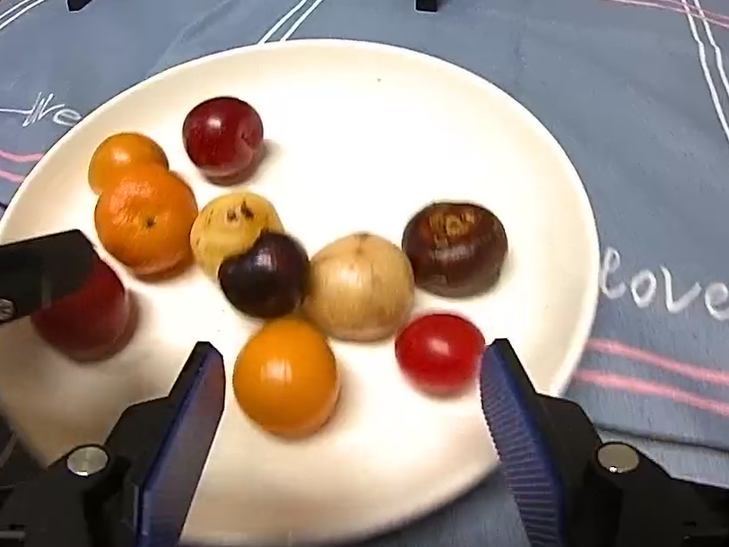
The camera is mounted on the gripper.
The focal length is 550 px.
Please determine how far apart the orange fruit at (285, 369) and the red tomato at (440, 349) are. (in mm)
50 millimetres
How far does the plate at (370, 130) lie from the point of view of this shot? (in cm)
28.3 centimetres
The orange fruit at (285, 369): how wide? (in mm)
36 millimetres
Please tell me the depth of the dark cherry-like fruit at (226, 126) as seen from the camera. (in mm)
247 millimetres
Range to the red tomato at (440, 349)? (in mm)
173 millimetres
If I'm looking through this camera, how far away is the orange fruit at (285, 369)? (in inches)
6.4 inches
